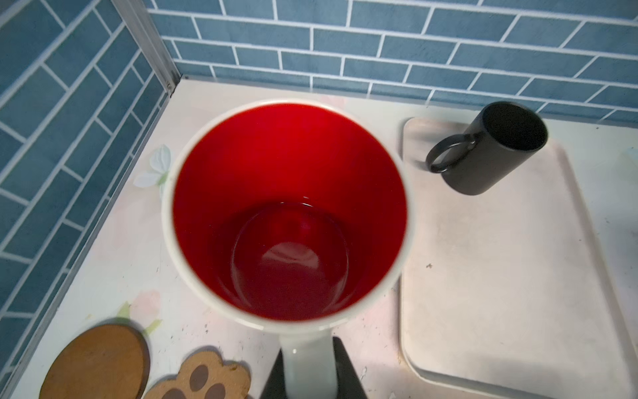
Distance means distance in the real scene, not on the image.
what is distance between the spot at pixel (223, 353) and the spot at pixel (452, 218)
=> 0.360 meters
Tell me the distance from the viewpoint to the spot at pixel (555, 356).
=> 0.268 meters
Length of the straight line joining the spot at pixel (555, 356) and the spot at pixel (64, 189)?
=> 0.696 meters
